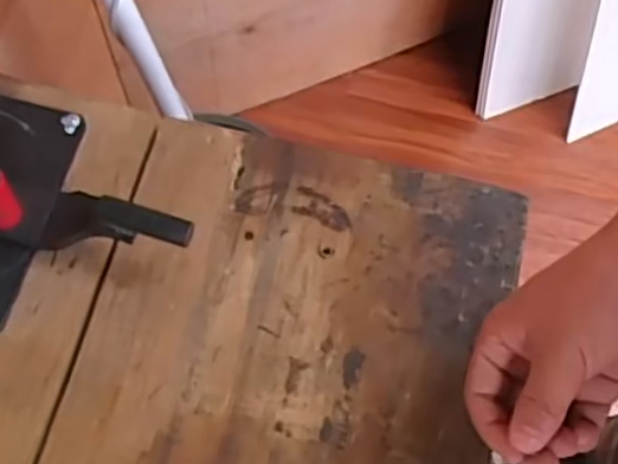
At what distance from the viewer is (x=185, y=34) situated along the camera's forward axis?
1.289m

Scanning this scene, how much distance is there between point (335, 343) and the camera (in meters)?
0.592

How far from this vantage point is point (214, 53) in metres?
1.361

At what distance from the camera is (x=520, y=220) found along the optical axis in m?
0.642

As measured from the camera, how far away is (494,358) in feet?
1.412

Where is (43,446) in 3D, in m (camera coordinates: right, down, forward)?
(-0.189, 0.153, 0.558)

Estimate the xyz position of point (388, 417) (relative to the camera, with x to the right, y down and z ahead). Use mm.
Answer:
(58, 134, 570)

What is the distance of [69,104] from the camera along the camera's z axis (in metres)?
0.674

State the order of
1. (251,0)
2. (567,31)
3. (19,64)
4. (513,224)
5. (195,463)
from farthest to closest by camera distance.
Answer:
(567,31) > (251,0) > (19,64) > (513,224) > (195,463)

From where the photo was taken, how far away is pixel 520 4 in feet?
5.871

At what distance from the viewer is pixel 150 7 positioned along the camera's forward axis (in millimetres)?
1219

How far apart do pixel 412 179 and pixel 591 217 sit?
3.061 feet

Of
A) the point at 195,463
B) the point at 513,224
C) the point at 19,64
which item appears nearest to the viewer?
the point at 195,463

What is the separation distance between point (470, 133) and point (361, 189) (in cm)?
96.1

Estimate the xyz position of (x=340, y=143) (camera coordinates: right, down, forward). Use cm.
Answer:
(6.1, -17.1, 155.7)

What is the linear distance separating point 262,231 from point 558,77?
151.1 cm

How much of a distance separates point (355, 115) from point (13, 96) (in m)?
0.954

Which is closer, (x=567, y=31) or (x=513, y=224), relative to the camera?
(x=513, y=224)

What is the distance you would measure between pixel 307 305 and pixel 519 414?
0.232m

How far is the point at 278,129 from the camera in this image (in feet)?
5.019

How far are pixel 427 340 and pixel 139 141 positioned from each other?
29.0 centimetres

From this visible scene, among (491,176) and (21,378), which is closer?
(21,378)

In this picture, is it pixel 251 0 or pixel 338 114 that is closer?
pixel 251 0
